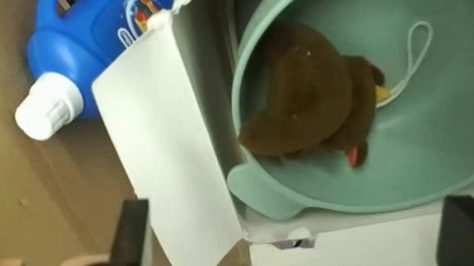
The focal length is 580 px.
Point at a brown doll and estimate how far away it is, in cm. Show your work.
Position in the image: (304, 90)
Edge pixels: (263, 88), (375, 108)
Apparent size = √((375 − 263)² + (108 − 88)²) = 114 px
Actual size ≈ 4.9 cm
Depth = focal length × actual size / apparent size = 580 × 4.9 / 114 = 24.9 cm
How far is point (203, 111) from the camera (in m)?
0.237
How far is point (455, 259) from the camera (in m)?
0.159
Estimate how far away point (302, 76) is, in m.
0.238
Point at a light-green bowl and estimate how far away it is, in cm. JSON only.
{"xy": [460, 115], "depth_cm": 24.6}
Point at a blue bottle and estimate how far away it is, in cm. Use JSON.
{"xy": [96, 26], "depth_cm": 28.2}
